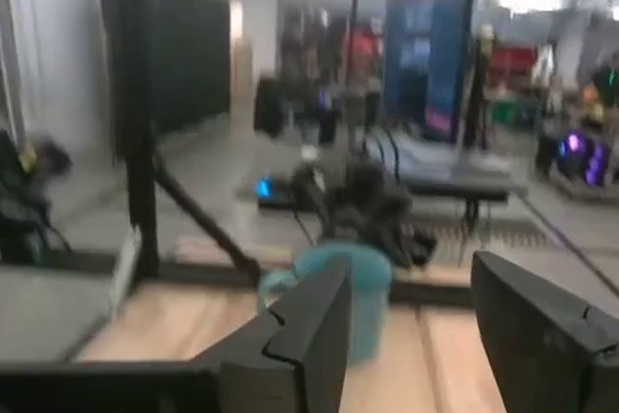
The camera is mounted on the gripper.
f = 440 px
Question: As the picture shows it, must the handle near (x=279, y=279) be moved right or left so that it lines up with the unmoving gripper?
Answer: Right

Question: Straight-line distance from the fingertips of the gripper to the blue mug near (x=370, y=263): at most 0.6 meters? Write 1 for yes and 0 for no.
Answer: 1

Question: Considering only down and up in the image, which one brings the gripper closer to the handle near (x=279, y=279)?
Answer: Down

